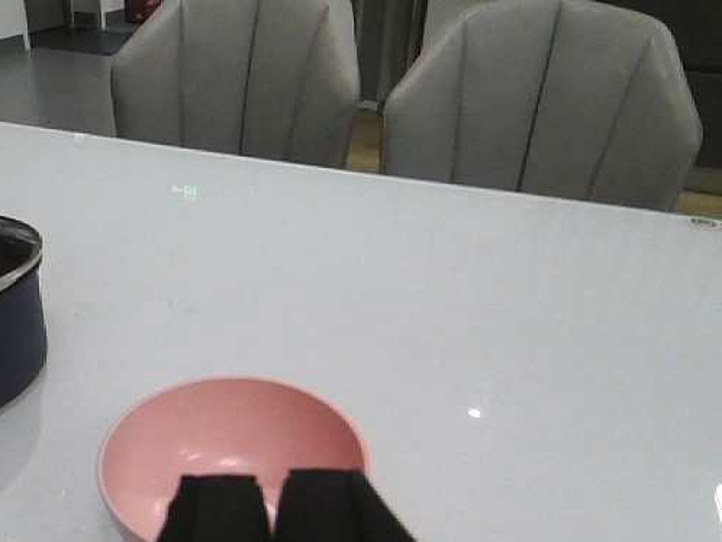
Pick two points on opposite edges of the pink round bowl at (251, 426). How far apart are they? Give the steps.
Physical size ≈ 13.6 cm
Edge pixels: (99, 482), (348, 421)
Apparent size = √((348 - 99)² + (482 - 421)²) = 256 px
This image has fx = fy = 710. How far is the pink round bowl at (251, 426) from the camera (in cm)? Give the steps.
Distance = focal length × physical size / apparent size = 710 × 13.6 / 256 = 37.7 cm
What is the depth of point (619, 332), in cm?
58.4
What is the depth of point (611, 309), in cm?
61.7
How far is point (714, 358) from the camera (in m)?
0.554
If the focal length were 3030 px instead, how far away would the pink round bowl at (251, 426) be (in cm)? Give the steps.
Distance = focal length × physical size / apparent size = 3030 × 13.6 / 256 = 161.0 cm
